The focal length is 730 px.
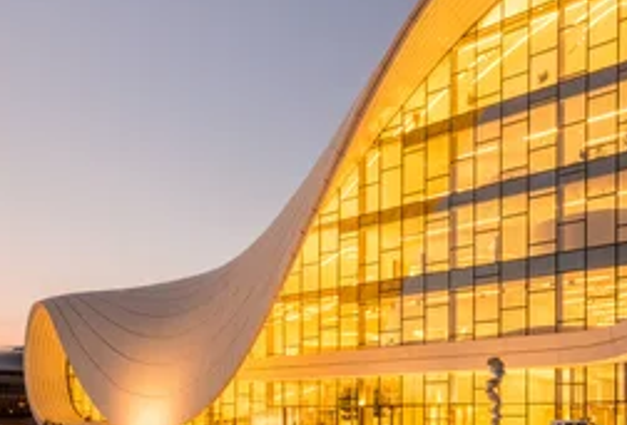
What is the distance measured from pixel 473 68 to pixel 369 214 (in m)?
10.4

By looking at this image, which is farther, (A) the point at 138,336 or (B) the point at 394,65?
(A) the point at 138,336

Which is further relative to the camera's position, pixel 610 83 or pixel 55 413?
pixel 55 413

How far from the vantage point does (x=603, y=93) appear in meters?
38.9

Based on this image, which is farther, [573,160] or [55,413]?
[55,413]

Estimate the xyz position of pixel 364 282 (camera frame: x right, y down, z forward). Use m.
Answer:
(3.03, 4.40, 45.32)

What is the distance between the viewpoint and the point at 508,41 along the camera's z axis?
4380 cm

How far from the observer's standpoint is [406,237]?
4446 centimetres

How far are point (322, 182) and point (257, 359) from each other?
1244 cm

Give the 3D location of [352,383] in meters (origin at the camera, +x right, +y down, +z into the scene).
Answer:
(2.31, 10.63, 44.60)

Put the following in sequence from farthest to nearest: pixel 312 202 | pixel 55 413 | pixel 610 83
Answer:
pixel 55 413
pixel 312 202
pixel 610 83

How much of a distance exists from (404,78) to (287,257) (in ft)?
42.1

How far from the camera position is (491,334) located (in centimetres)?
3947

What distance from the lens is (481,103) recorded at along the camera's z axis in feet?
144

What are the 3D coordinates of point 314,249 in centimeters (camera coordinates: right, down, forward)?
(-3, 254, 4786)

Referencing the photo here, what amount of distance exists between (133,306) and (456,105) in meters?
28.7

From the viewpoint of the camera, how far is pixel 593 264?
37.0 metres

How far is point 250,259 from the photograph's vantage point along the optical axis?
5180 centimetres

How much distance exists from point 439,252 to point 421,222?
2.25 metres

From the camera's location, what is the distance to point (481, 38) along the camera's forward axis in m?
45.3

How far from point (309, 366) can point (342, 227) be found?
9.11 metres

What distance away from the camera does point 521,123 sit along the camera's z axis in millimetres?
41608

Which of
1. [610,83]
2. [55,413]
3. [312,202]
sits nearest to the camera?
[610,83]
